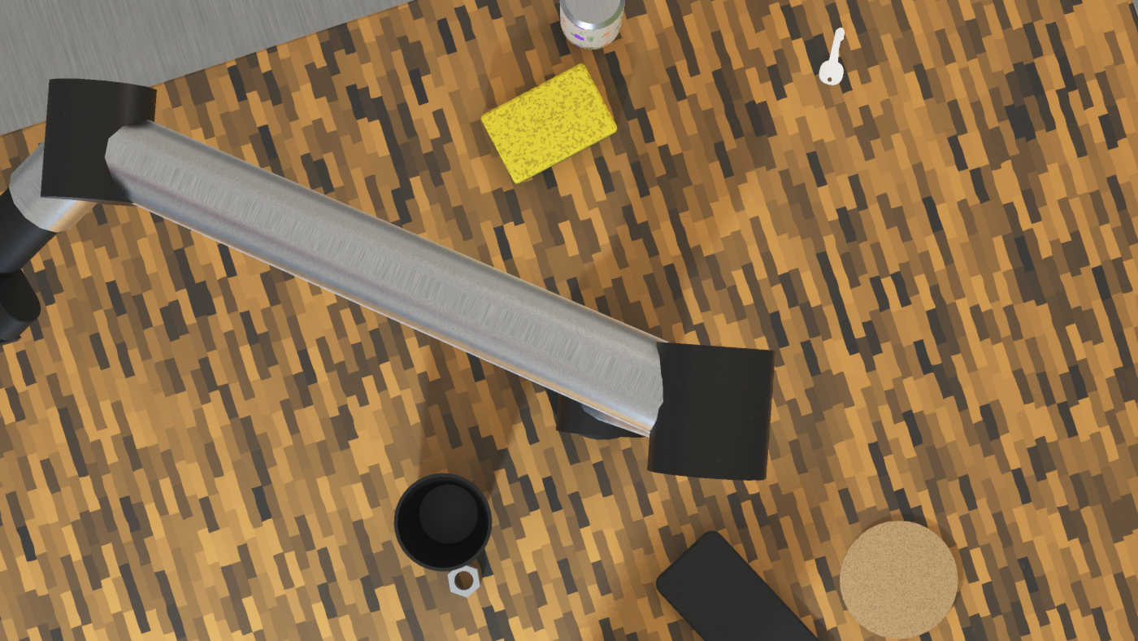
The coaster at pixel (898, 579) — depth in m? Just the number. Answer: 1.88
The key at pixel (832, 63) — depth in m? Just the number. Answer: 1.88
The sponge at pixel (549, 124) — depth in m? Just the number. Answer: 1.86
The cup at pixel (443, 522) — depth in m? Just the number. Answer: 1.88
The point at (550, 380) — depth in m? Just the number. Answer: 1.35
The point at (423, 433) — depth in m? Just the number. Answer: 1.88
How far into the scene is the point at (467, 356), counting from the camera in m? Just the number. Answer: 1.88
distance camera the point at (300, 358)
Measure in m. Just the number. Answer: 1.88
